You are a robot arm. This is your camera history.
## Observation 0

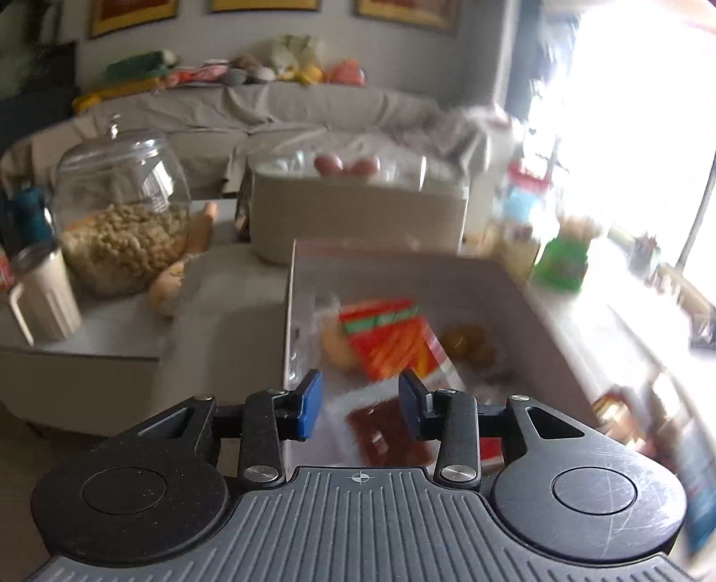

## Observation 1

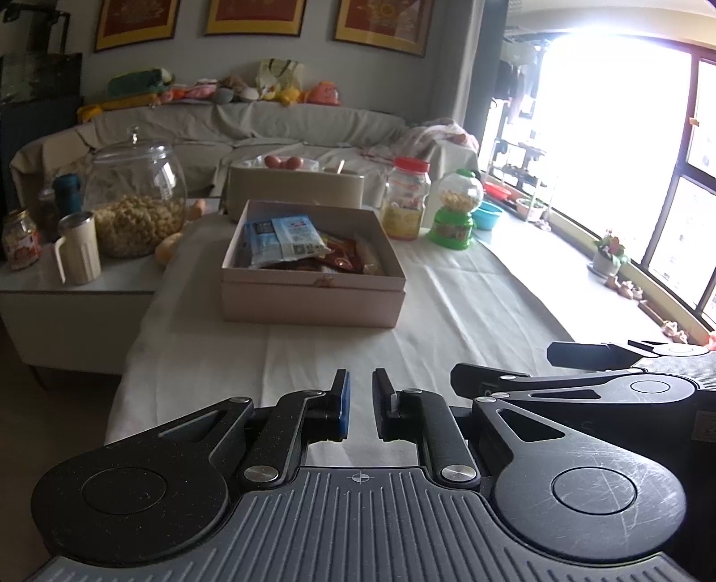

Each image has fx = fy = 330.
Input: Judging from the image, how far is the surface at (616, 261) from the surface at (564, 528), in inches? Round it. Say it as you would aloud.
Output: One hundred thirteen inches
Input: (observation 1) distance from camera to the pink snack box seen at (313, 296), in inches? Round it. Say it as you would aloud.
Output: Fourteen inches
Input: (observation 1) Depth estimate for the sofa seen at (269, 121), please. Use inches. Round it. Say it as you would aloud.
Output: Seventy-four inches
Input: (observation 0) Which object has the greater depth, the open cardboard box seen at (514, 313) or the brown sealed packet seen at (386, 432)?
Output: The open cardboard box
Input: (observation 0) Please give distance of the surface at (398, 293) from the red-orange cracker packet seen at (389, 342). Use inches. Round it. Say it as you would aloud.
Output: Three inches
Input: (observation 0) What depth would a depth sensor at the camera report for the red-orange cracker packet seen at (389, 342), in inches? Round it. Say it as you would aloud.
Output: Nine inches
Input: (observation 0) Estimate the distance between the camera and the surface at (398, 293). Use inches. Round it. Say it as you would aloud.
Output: Twelve inches
